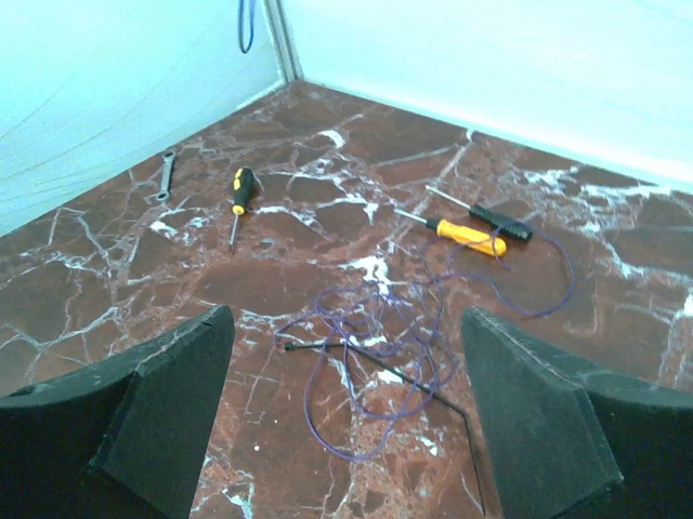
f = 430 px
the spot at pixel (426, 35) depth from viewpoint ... 60.8 centimetres
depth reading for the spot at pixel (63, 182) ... 68.1 centimetres
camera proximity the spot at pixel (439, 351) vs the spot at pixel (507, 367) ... The spot at pixel (507, 367)
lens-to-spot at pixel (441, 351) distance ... 37.0 centimetres
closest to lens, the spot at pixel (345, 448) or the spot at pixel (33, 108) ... The spot at pixel (345, 448)
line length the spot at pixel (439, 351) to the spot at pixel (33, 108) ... 66.5 centimetres
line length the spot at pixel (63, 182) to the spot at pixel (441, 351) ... 65.9 centimetres
